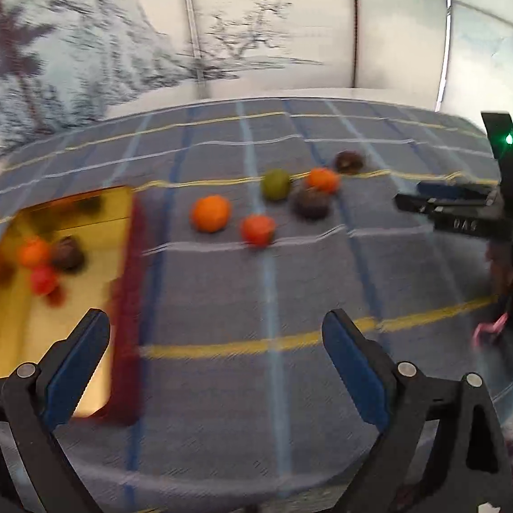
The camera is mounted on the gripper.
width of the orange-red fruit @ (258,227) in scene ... 3.2 centimeters.
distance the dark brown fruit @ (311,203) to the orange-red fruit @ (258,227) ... 7.0 centimeters.
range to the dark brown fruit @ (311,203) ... 27.7 centimeters.
